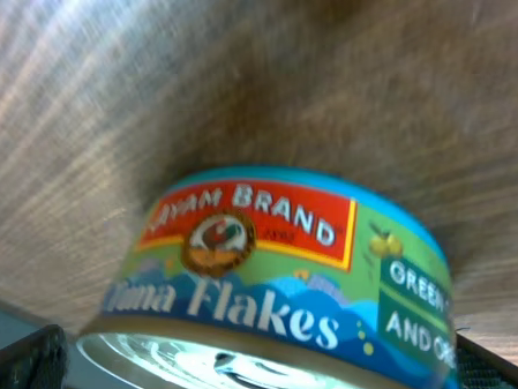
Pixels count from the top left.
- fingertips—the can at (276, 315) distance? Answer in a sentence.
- Measured at the fingertips, my distance to the can at (276, 315) is 1.8 in.
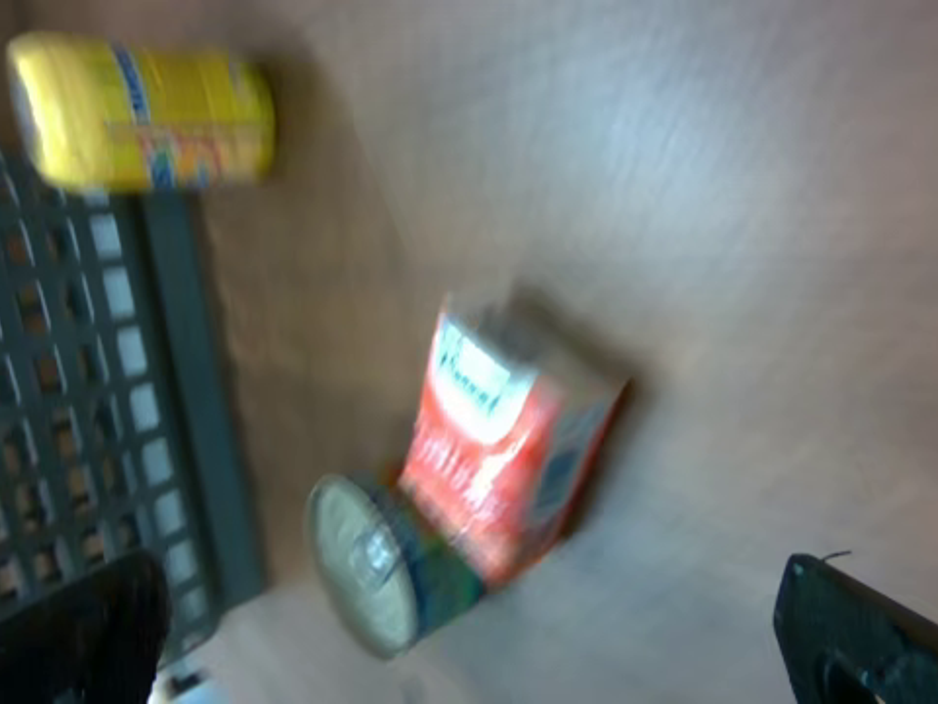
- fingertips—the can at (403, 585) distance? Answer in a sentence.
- Measured at the fingertips, my distance to the can at (403, 585) is 5.5 in.
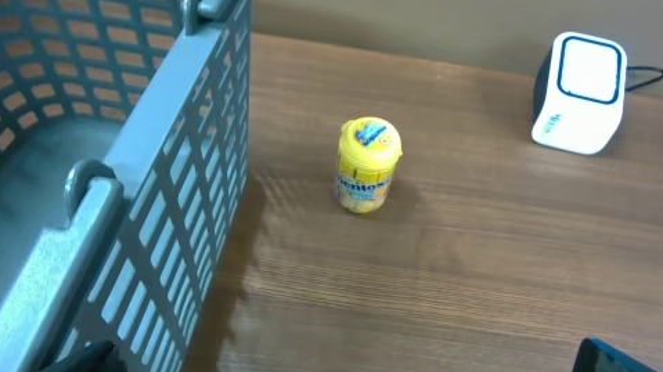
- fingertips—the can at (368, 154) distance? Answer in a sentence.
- Measured at the fingertips, my distance to the can at (368, 154) is 12.4 in.
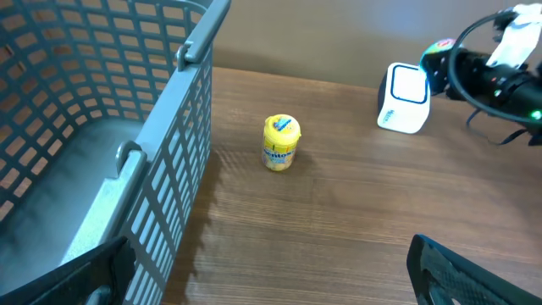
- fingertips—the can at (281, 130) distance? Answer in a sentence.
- Measured at the fingertips, my distance to the can at (281, 130) is 13.1 in.
